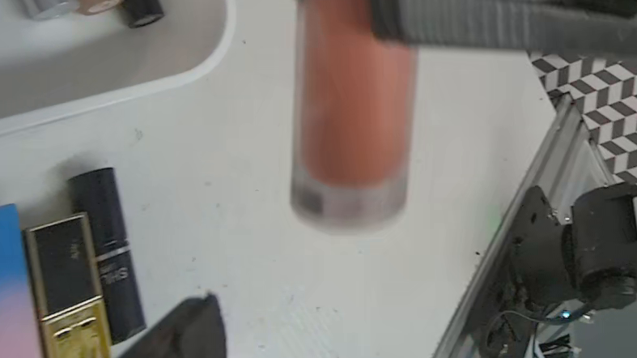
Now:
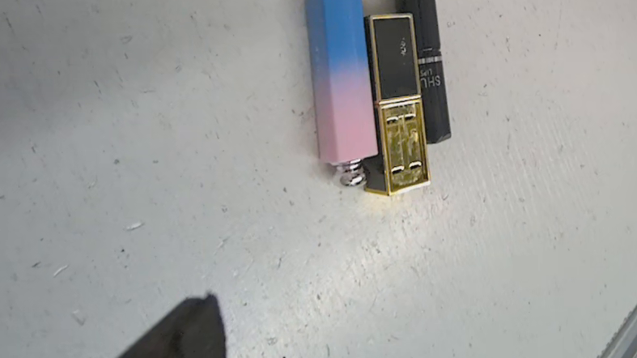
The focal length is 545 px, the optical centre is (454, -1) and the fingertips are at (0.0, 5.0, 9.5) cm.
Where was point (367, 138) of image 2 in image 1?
out of view
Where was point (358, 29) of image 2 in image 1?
[14, 247]
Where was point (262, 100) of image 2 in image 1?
out of view
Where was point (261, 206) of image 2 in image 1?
out of view
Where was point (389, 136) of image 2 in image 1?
[60, 351]
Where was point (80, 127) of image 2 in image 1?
out of view
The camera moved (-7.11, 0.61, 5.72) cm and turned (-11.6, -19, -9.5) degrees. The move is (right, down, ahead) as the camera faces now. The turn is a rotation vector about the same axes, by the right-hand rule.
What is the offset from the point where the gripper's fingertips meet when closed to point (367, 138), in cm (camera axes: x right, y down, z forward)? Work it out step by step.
Same point in image 1: out of view, so can't triangulate
Estimated depth ~ 24.2 cm
Right of the camera ~ -3.9 cm
Down from the camera ~ 5.8 cm
Offset = (right, down, depth) - fingertips = (-3.9, 5.8, 24.2) - (0.0, 5.0, 9.5) = (-3.9, 0.8, 14.7) cm
Would the fingertips close on that exact spot? no
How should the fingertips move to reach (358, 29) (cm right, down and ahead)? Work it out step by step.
Same point in image 1: (14, 247)
Lens distortion: small
Without the rotation = (14, 247) rotated by (11.6, 19, 9.5) degrees = (252, 48)
Parallax in x = 252 - 358 = -106 px
Pixels from centre = 252 - 454 = -202 px
Depth = (focal length * move right - pixels from centre * move ahead) / parallax = (545 * (-7.11) - (-202) * 5.72) / (-106) = (-3874.95 - (-1155.44)) / (-106) = -2719.51 / (-106) = 25.7 cm
Right of the camera = (x - centre x) * depth / focal length = (358 - 454) * 25.7 / 545 = -4.5 cm
Down from the camera = (y - centre y) * depth / focal length = (29 - (-1)) * 25.7 / 545 = 1.4 cm
Offset = (right, down, depth) - fingertips = (-4.5, 1.4, 25.7) - (0.0, 5.0, 9.5) = (-4.5, -3.6, 16.2) cm
Would the fingertips close on that exact spot? no
